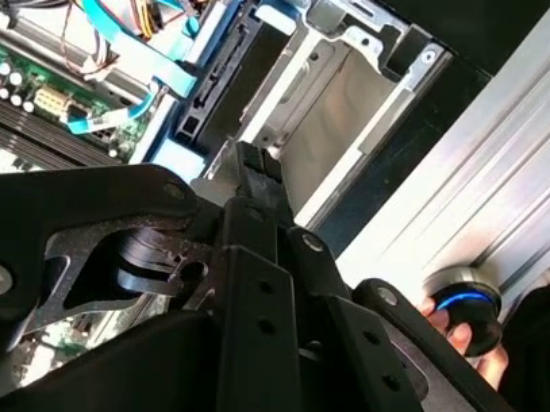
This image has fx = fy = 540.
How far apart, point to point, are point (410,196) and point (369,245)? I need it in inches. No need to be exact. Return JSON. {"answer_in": 2}
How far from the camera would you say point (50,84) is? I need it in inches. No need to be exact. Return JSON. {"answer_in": 14}
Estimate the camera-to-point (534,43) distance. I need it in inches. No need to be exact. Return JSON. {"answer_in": 15}
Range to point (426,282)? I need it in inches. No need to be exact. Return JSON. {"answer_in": 19}
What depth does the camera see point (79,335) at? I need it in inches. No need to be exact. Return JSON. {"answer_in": 19}
